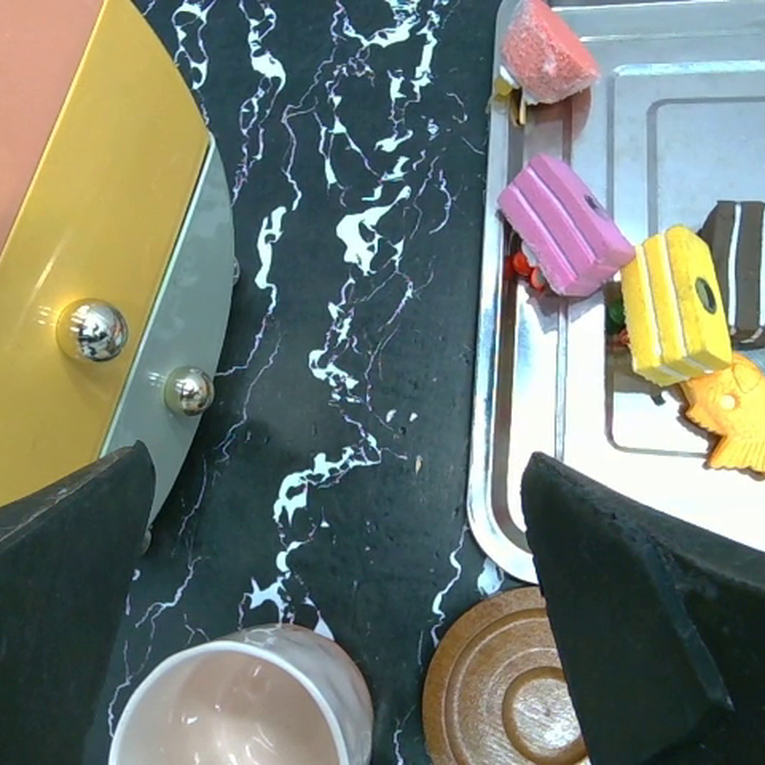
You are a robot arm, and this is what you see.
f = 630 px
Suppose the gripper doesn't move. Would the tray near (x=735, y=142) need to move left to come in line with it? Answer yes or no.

Yes

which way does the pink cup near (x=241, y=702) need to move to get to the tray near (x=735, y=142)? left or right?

Right

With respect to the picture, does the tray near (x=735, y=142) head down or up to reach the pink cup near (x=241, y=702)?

Down

